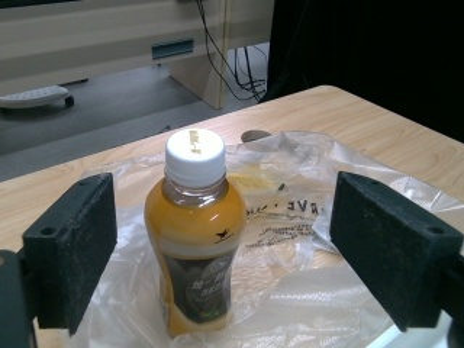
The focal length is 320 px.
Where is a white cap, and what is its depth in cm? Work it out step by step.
Position in the image: (195, 145)
Opposite edges: (166, 158), (224, 158)
Size in pixels = 224 - 166 = 58 px
Physical size ≈ 2.8 cm
Distance = focal length * physical size / size in pixels = 320 * 2.8 / 58 = 15.4 cm
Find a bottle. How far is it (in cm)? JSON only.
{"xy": [195, 205], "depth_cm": 16.0}
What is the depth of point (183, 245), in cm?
16.3
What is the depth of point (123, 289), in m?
0.193
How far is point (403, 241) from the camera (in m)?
0.070
